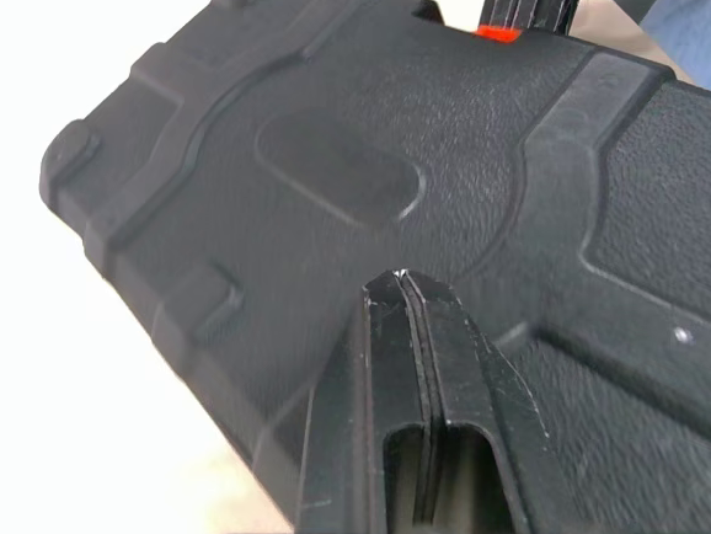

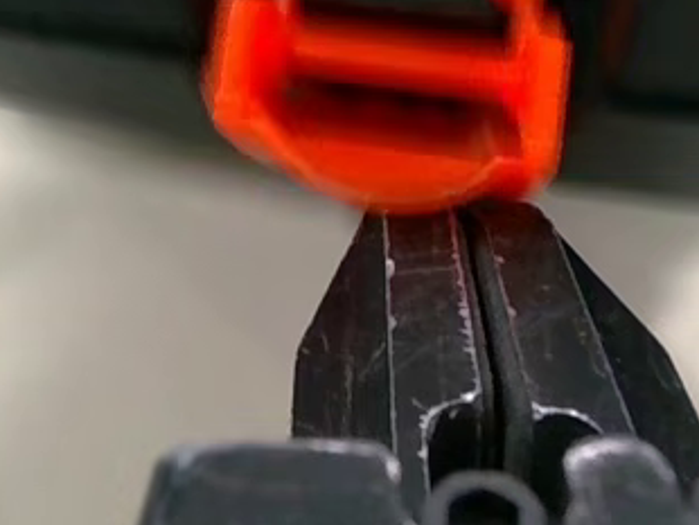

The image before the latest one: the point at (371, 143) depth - 5.2 in
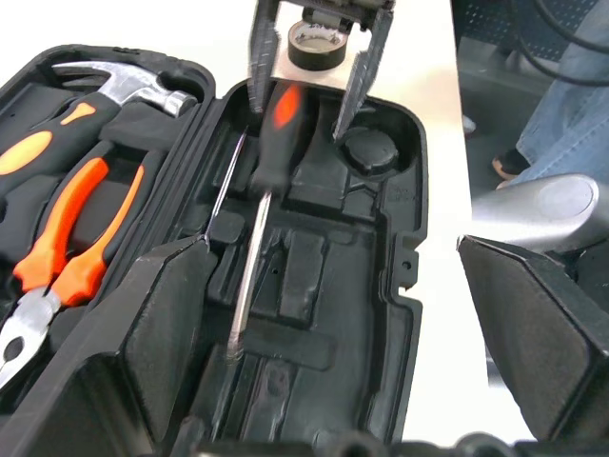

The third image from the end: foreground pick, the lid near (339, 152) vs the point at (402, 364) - The point at (402, 364)
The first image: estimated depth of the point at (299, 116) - 5.8 in
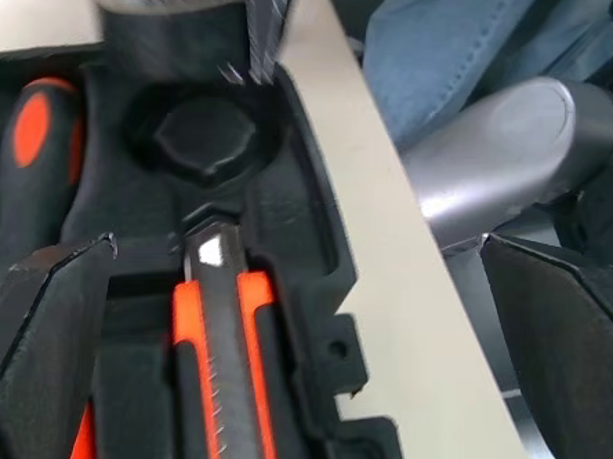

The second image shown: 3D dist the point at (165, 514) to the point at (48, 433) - 2.4 in
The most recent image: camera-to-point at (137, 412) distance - 5.3 in
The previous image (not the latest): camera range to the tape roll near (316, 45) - 12.4 in
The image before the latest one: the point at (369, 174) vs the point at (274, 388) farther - The point at (369, 174)
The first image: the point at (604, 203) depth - 4.2 in
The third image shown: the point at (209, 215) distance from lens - 8.5 in
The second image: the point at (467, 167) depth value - 2.9 in
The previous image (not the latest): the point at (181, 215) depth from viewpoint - 8.3 in
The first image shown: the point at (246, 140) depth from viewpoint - 5.9 in
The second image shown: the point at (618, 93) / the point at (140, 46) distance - 1.5 in
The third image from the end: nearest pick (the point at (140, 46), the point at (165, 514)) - The point at (165, 514)
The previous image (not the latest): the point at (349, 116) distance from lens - 8.9 in
